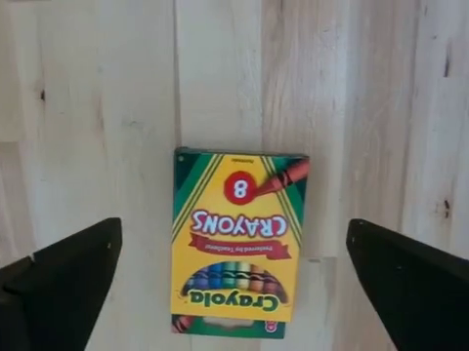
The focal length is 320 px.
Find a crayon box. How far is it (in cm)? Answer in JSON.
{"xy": [238, 189], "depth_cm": 16.9}
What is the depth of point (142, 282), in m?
0.194
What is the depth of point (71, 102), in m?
0.176
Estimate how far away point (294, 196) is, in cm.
16.8
